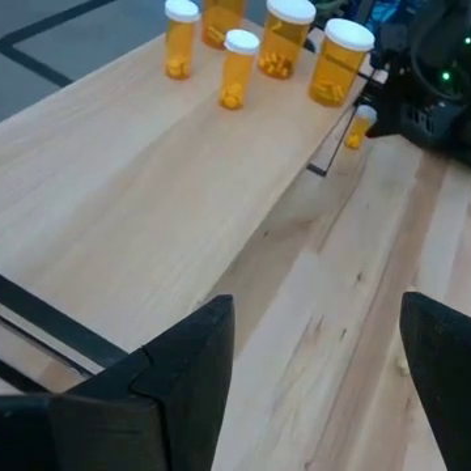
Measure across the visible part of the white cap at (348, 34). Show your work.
Physical span ≈ 4.5 cm
Opposite edges: (325, 25), (373, 44)
Span in the image = √((373 − 325)² + (44 − 25)²) = 52 px
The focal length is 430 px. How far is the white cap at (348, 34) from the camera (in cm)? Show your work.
Depth = focal length × physical span ÷ span in the image = 430 × 4.5 ÷ 52 = 37.2 cm
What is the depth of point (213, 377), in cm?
8.4
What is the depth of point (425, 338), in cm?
9.1
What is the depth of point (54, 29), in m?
2.036
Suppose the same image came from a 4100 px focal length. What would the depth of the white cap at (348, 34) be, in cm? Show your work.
Depth = focal length × physical span ÷ span in the image = 4100 × 4.5 ÷ 52 = 354.8 cm
